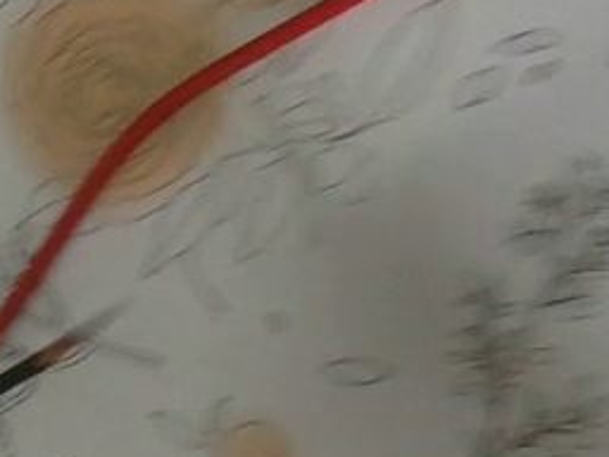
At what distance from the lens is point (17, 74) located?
0.156 meters

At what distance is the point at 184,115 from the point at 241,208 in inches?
0.69

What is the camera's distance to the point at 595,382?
140mm

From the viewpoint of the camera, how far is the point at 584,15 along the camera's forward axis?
0.436 ft

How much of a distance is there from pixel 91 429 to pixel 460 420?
64 mm

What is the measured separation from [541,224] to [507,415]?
0.097 ft

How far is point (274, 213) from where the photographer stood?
148mm

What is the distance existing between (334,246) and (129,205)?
0.116 ft

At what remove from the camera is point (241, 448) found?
0.509 feet

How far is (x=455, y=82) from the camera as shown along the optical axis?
13.8cm

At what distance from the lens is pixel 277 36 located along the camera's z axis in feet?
0.471

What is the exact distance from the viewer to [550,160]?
137 mm

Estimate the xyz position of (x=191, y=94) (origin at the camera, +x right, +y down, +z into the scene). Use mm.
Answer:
(-18, -21, 148)

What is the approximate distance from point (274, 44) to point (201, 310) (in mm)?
45

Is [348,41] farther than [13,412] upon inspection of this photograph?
No

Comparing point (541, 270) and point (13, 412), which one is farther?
point (13, 412)

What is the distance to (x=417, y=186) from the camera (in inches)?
5.59

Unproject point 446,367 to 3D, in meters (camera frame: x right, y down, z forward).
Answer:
(0.021, 0.021, 0.145)

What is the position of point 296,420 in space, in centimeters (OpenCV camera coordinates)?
(-0.2, 3.1, 15.2)
